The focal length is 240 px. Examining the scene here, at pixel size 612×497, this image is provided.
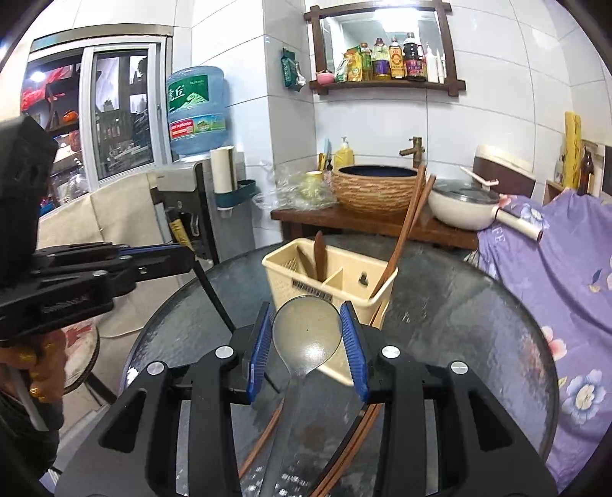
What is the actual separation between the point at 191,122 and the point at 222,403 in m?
0.97

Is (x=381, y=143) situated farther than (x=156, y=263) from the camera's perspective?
Yes

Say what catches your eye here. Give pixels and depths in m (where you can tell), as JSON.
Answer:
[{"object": "brown wooden spoon", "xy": [319, 252], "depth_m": 0.284}, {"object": "clear grey spoon", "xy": [308, 333]}, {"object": "cream plastic utensil basket", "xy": [337, 275], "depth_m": 0.280}, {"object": "round glass table", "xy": [459, 325]}, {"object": "purple flowered cloth", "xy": [555, 267]}]

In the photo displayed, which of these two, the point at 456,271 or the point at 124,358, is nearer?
the point at 456,271

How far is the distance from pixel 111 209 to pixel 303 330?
1053mm

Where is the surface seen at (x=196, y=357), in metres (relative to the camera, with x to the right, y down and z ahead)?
(-0.177, 0.179, 0.320)

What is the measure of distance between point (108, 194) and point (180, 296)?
687 millimetres

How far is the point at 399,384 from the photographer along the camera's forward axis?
0.06 m

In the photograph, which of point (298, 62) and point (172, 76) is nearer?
point (172, 76)

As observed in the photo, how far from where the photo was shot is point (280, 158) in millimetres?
959

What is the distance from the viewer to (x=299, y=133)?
1043 mm

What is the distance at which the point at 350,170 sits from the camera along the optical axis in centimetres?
101.5

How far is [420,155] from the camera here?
0.91 metres

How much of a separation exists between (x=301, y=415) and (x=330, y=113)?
1256 mm

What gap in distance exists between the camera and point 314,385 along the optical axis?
276mm

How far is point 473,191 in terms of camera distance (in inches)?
24.72

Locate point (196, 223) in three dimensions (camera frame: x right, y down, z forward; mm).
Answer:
(-454, -95, 897)

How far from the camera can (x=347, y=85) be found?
0.92m
